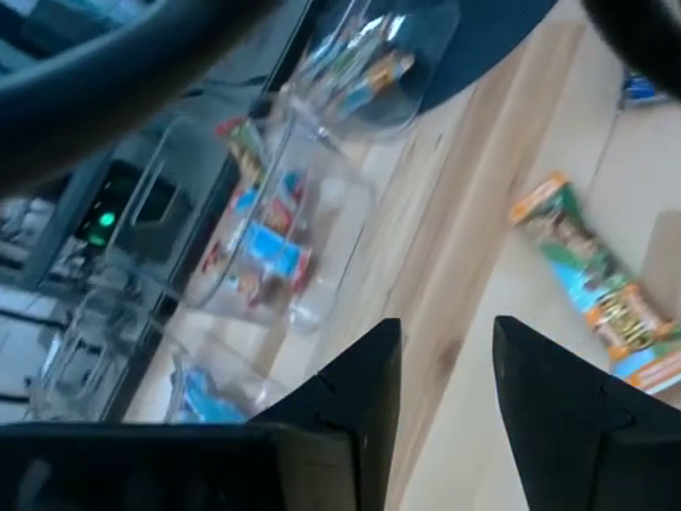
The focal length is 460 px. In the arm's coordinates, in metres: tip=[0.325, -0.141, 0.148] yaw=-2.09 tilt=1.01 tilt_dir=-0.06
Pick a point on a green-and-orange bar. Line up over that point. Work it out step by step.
Green-and-orange bar: pixel (606, 290)
Spot straight below the gripper: (618, 428)
Error right in the image ≈ 0.013 m (as if seen from straight overhead; perspective puts the point's pixel left of the landing spot)
Error up in the image ≈ 0.064 m
Image right, in the arm's axes = (cos(yaw), sin(yaw)) = (cos(-2.09), sin(-2.09)) = (-0.496, -0.868)
Image up, in the arm's axes = (-sin(yaw), cos(yaw)) = (0.868, -0.496)
Move = error right × image right + error up × image up = 0.013 × (-0.496, -0.868) + 0.064 × (0.868, -0.496) = (0.049, -0.043) m
Target = tip + move = (0.325, -0.141) + (0.049, -0.043) = (0.374, -0.184) m
Length of the move = √(0.049² + (-0.043)²) = 0.065 m
Lined up before moving (within 0.02 m)? 0.065 ≥ 0.02, so no
